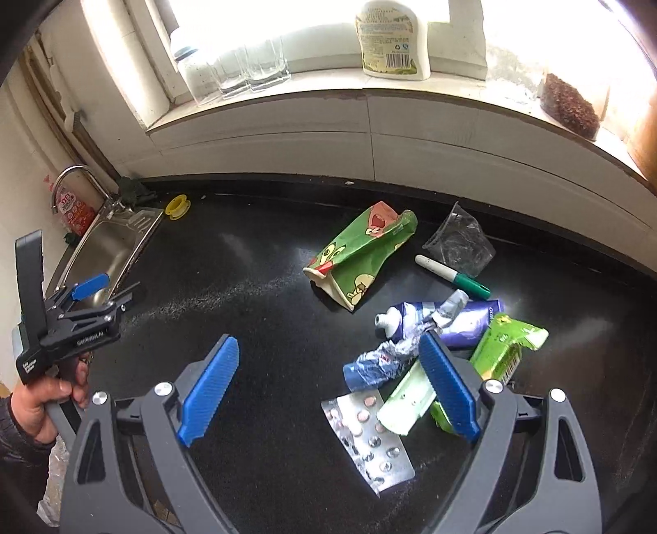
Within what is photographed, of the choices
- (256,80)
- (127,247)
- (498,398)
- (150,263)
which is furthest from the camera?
(127,247)

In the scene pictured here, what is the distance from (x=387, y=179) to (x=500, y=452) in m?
0.31

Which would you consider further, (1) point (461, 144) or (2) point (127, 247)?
(2) point (127, 247)

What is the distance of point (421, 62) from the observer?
183 mm

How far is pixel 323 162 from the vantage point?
32.0 cm

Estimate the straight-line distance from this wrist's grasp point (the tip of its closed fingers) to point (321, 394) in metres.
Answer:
0.14

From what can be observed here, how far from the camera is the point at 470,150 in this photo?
220 mm

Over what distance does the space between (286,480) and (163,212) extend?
21.13 inches

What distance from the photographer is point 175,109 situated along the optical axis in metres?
0.37

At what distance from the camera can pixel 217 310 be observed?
1.008 ft

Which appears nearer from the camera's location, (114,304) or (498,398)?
(498,398)

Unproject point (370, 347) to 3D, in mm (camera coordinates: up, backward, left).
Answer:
(-80, -251, -41)

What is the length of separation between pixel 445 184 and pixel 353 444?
0.31 metres

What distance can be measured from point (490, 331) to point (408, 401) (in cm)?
10.2

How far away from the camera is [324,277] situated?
259 mm

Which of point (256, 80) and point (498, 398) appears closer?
point (498, 398)

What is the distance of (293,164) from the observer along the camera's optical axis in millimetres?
341

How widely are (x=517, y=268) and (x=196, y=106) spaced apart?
54.5 cm

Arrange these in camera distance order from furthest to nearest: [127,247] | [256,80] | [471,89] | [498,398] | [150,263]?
1. [127,247]
2. [150,263]
3. [256,80]
4. [471,89]
5. [498,398]

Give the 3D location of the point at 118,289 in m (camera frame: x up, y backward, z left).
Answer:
(-0.041, -0.371, 0.425)

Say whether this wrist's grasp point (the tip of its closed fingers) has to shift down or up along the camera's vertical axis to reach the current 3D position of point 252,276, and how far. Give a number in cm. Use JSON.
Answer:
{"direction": "up", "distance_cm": 2.8}

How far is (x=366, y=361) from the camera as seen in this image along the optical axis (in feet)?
0.70

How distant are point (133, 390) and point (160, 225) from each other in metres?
0.34

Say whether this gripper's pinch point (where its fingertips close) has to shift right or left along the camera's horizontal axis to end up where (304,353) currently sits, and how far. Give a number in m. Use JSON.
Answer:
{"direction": "left", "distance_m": 0.030}

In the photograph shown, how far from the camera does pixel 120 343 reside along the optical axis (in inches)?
12.04

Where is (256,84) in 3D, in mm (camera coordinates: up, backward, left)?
(252, -265, 101)

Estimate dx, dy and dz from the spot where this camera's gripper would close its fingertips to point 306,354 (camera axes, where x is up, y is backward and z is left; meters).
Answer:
(-0.054, -0.129, 0.026)
